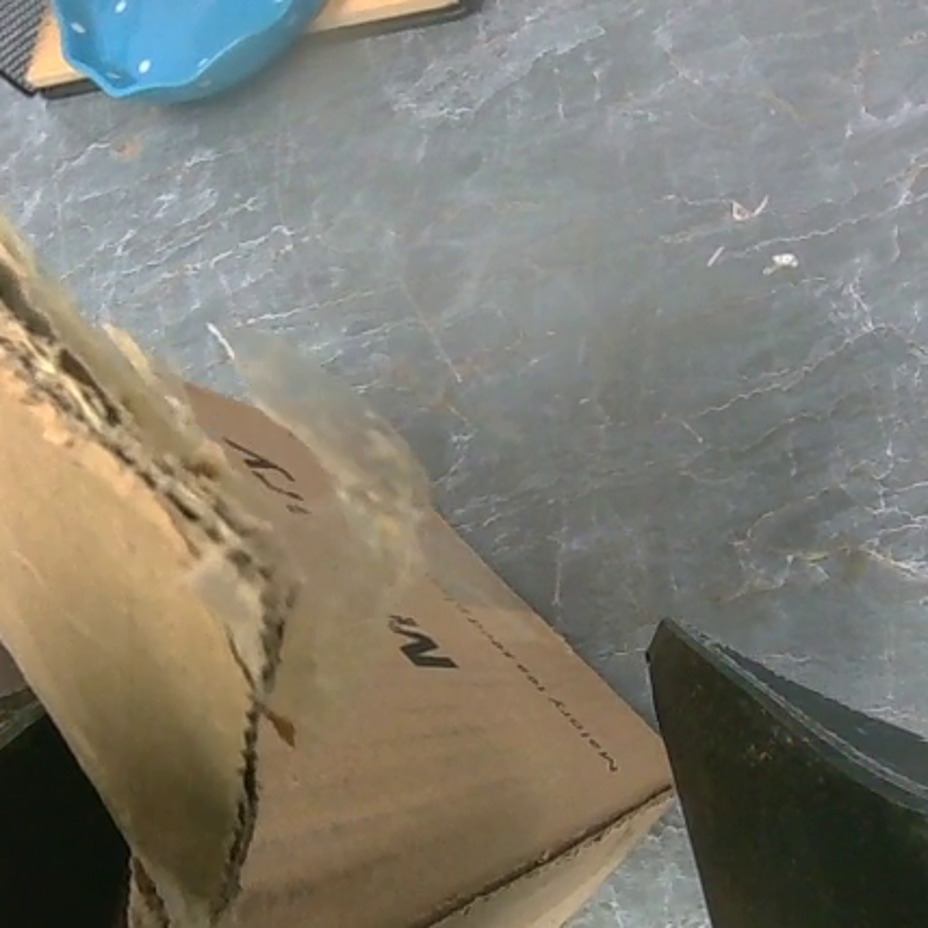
With respect to the fingers, the box seen at column 176, row 558 is located on the left.
